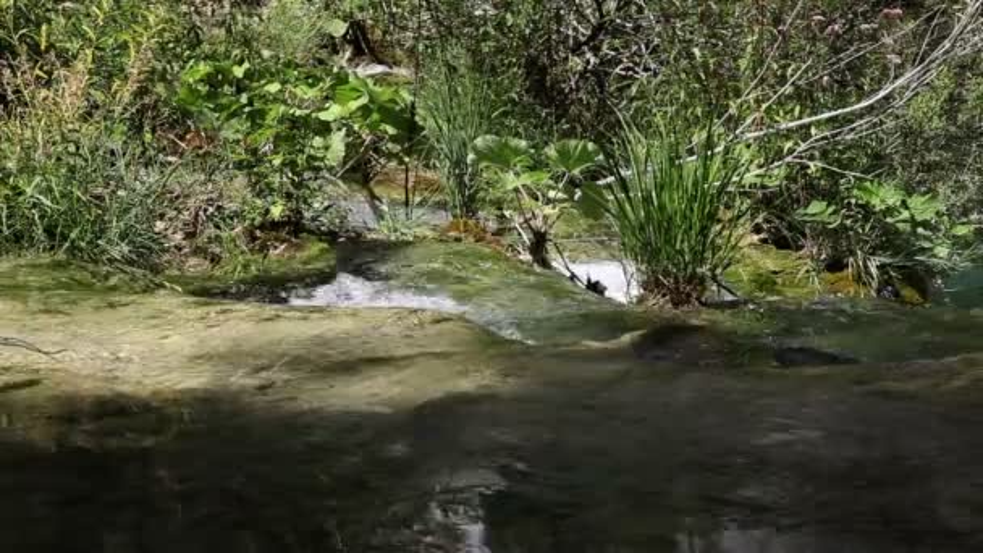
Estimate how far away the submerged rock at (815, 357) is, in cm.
376.0
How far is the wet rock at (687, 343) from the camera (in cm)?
359.0
